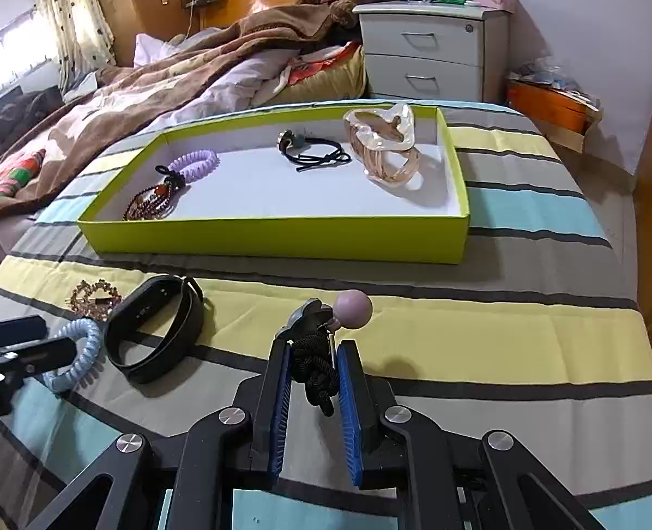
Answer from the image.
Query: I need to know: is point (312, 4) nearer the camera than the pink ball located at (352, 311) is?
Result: nope
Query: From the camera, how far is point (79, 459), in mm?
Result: approx. 117 mm
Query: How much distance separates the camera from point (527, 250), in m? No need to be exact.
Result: approx. 0.17 m
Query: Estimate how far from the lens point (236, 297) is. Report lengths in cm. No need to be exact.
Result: approx. 18 cm
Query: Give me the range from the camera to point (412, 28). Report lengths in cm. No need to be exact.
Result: approx. 75 cm
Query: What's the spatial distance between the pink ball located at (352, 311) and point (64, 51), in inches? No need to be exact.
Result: approx. 115 in
